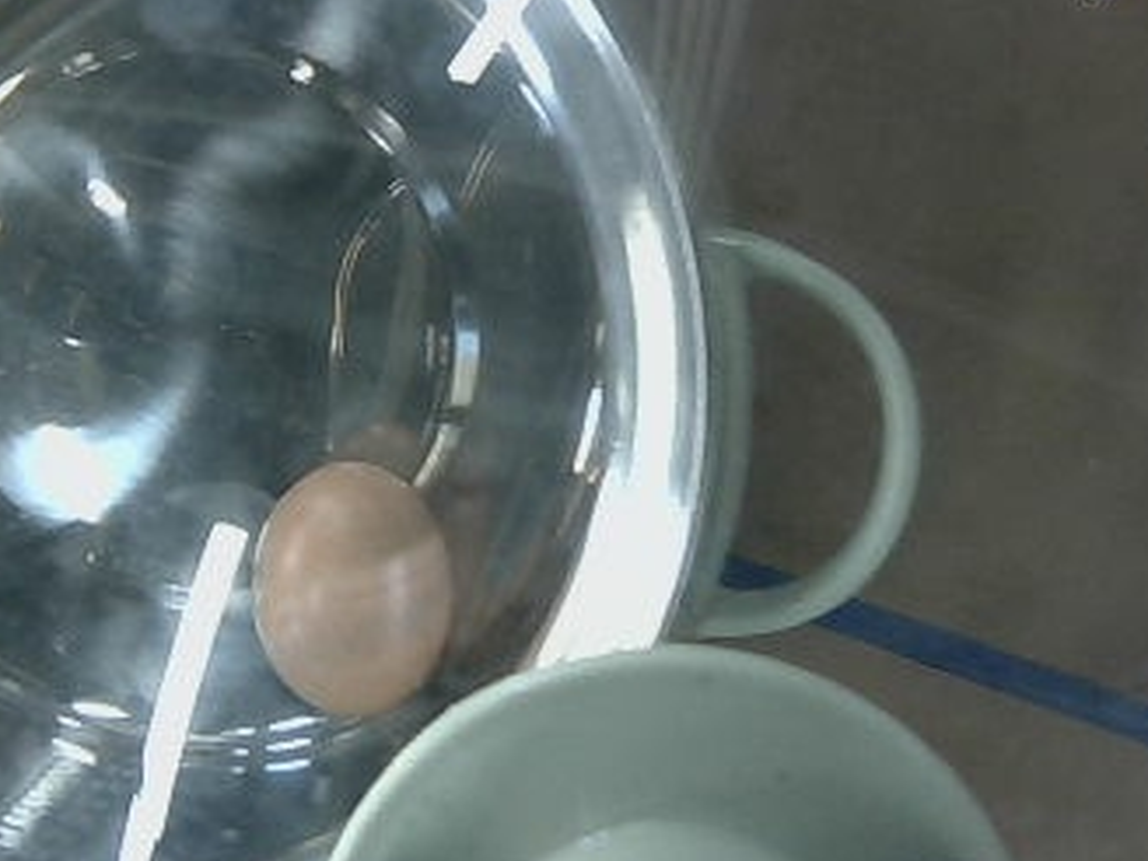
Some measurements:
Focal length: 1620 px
Does the tan egg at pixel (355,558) have a width smaller than 10 mm?
[A] No
[B] Yes

A

which way must the tan egg travel sideways to end up centred in the photo?
[A] left
[B] right

B

